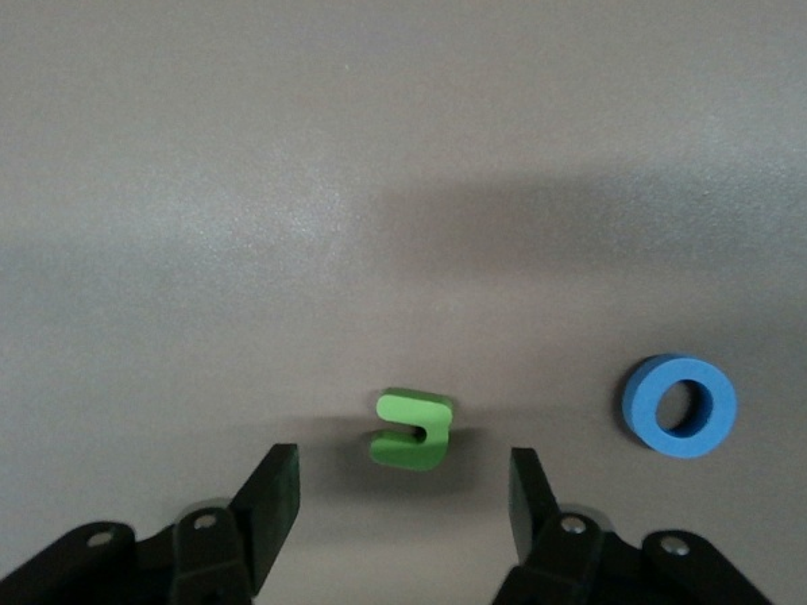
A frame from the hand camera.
[request] Is the green letter located at [436, 432] sitting left or right of the fingertips? Format: JSON
[reply] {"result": "right"}
[request] Vertically, in the tool's frame, how far is it from the tool tip's line to the green letter located at [436, 432] in metres? Format: JSON Use signs: + is up.
[reply] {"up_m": 0.017}
[request] In this picture, how far from the camera is the green letter located at [436, 432] in metres? Format: JSON
[reply] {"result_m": 0.164}
